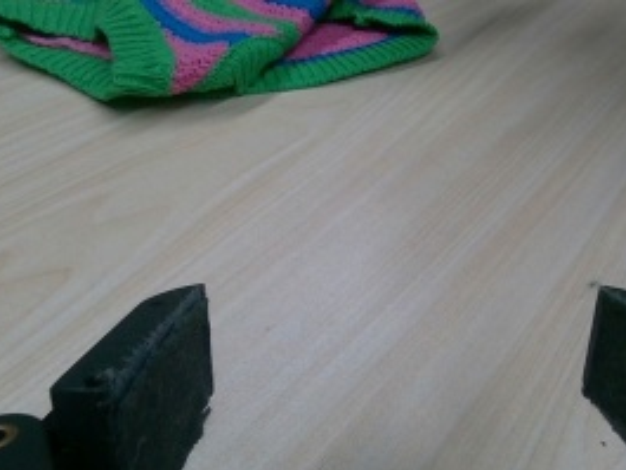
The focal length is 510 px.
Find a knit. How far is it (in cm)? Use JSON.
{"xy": [126, 48], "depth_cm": 21.9}
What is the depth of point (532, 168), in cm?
23.0
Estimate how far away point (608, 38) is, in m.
0.312
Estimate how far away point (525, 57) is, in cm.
28.9
